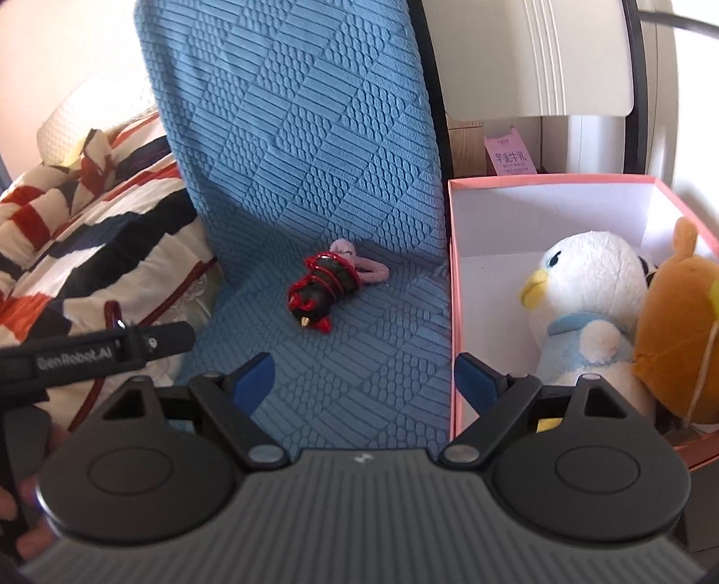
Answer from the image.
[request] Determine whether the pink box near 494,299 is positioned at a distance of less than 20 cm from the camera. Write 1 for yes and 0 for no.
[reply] 0
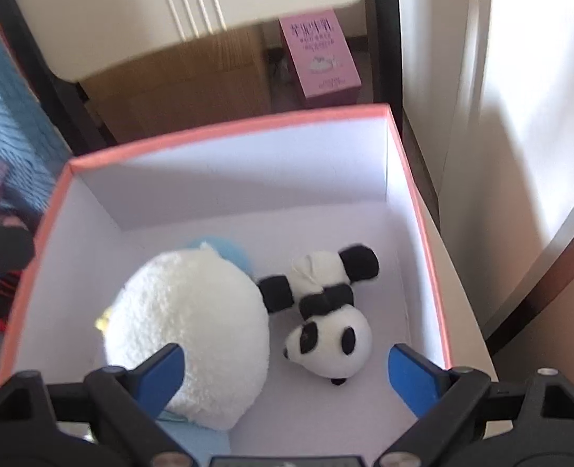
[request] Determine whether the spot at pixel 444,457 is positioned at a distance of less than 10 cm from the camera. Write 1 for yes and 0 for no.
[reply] 1
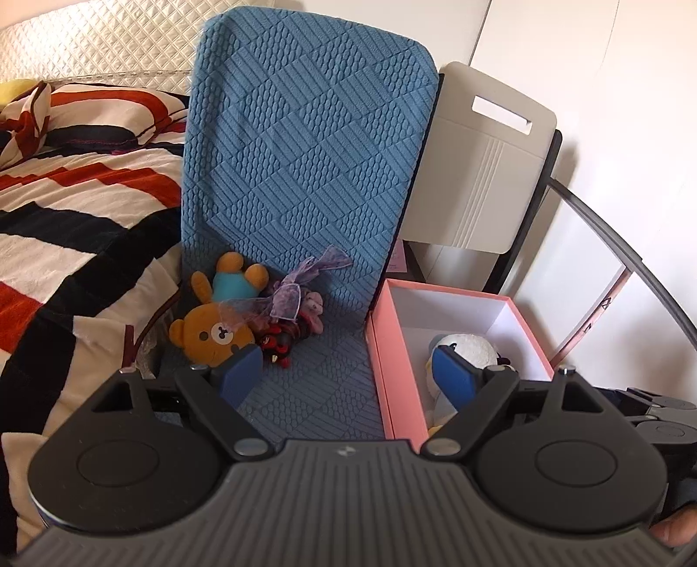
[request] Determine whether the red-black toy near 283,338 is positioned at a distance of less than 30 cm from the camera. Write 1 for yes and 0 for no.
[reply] 0
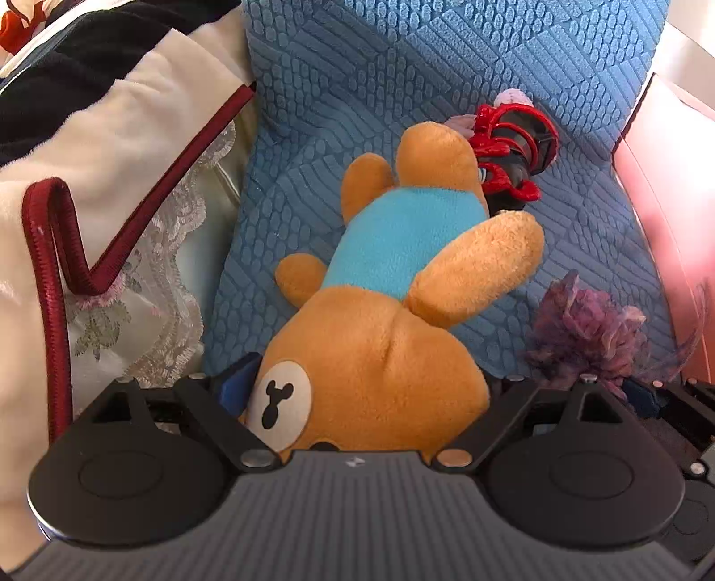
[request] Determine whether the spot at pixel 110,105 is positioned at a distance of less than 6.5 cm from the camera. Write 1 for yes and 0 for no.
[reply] 0
